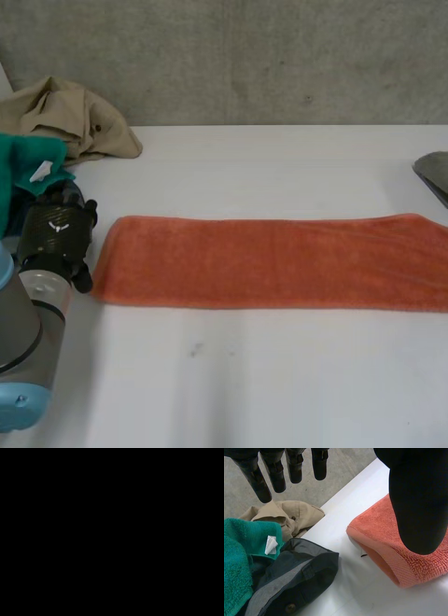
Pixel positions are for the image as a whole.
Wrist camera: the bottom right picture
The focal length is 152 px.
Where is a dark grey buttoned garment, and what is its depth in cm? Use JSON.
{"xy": [293, 574], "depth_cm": 18.5}
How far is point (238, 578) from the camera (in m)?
0.19
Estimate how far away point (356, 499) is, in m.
0.44
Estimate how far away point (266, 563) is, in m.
0.32
